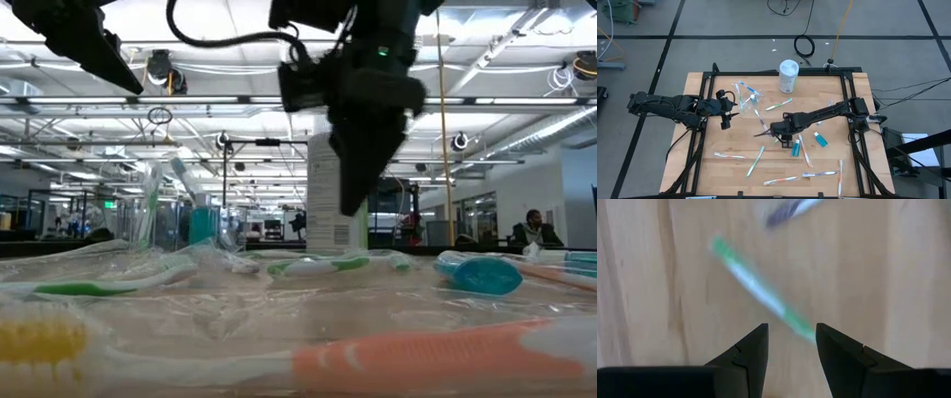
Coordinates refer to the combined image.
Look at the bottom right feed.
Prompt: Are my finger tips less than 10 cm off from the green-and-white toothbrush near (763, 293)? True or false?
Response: True

